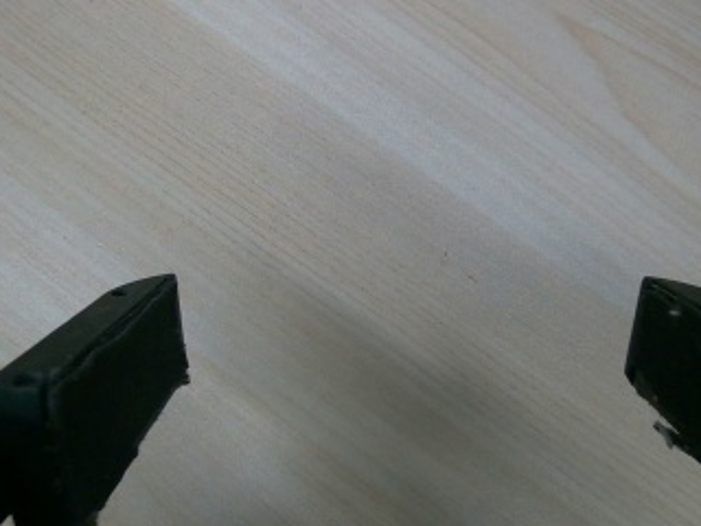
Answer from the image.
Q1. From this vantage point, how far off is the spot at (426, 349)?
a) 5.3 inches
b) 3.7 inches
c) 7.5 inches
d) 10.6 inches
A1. a

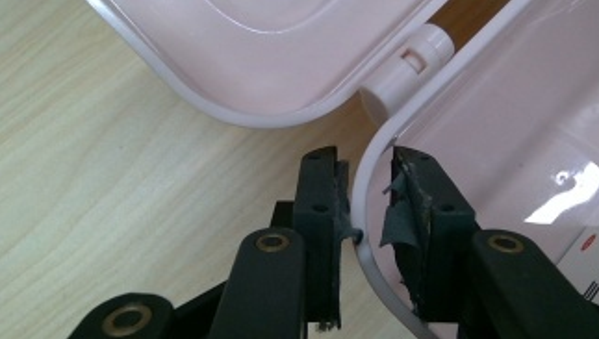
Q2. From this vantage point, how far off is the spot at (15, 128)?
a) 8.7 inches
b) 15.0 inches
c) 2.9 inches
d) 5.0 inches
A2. a

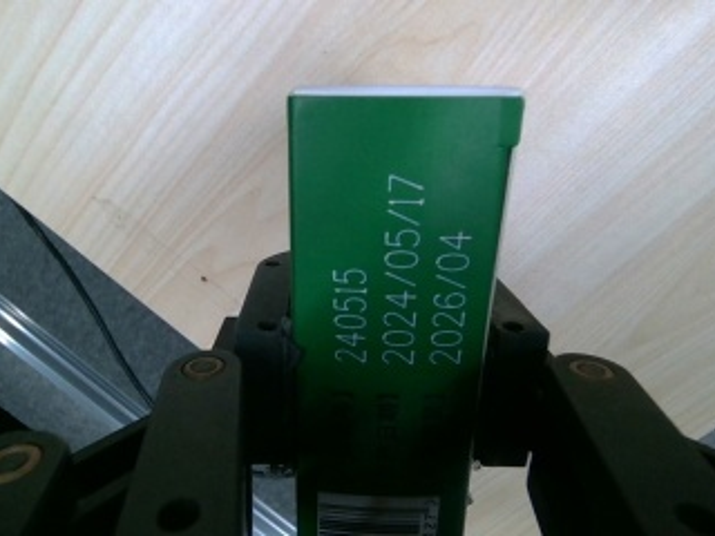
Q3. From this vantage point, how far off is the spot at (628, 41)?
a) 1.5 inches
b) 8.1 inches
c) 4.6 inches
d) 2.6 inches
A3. b

